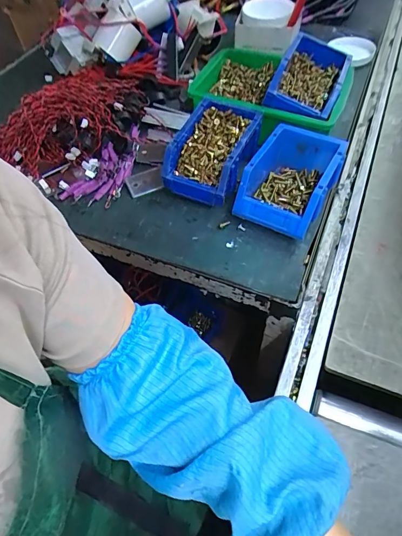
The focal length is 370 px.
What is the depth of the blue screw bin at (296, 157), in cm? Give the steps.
Edge pixels: (309, 131), (271, 230)
Real size ≈ 15.4 cm
Apparent size = √((309 − 271)² + (230 − 131)²) = 106 px
Distance from the camera = focal length × real size ÷ apparent size = 370 × 15.4 ÷ 106 = 53.8 cm
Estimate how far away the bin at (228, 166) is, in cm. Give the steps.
Edge pixels: (234, 106), (182, 197)
Real size ≈ 16.5 cm
Apparent size = √((234 − 182)² + (197 − 106)²) = 105 px
Distance from the camera = focal length × real size ÷ apparent size = 370 × 16.5 ÷ 105 = 58.1 cm
